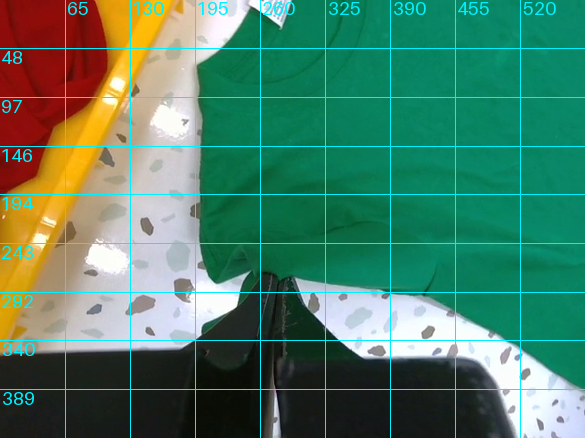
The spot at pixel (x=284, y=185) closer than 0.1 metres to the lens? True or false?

false

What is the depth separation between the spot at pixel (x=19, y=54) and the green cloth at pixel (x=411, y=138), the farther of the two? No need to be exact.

roughly 0.10 metres

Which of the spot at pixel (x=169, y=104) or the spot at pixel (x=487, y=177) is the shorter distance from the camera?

the spot at pixel (x=169, y=104)

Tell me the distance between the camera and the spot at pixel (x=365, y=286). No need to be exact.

roughly 0.31 metres

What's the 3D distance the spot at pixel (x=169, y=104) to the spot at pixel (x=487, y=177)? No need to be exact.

roughly 0.30 metres

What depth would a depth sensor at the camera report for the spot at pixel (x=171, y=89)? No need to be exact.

roughly 0.27 metres

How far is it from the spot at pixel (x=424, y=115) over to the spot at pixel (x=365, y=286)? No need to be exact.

roughly 0.17 metres

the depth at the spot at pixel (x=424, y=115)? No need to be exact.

roughly 0.33 metres

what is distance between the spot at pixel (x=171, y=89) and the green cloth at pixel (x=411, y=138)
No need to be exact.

roughly 0.21 metres

